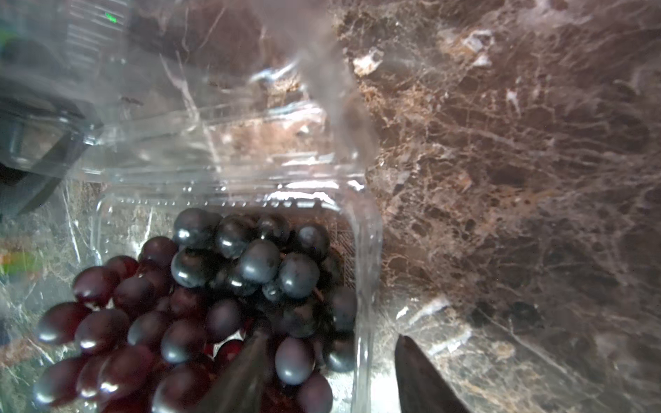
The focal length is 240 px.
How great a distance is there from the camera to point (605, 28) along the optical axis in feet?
0.33

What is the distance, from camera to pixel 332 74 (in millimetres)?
146

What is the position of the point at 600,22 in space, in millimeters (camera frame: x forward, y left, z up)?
(101, -111, 71)

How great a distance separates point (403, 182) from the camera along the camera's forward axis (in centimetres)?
12.8

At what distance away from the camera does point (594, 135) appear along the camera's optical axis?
0.10 meters

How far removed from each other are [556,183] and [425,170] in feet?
0.17

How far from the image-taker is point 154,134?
21.2cm

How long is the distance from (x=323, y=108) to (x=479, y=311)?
0.435ft

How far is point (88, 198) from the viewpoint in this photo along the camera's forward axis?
255mm

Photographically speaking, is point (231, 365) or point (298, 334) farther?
point (298, 334)

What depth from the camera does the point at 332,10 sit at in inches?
5.81

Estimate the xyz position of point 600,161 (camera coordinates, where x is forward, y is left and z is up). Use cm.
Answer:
(9.9, -11.1, 1.7)

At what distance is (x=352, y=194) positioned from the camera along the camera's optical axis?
0.456ft

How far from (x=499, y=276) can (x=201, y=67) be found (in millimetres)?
240

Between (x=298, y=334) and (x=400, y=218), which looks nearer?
(x=298, y=334)

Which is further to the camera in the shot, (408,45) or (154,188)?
(154,188)

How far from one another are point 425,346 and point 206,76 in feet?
0.76
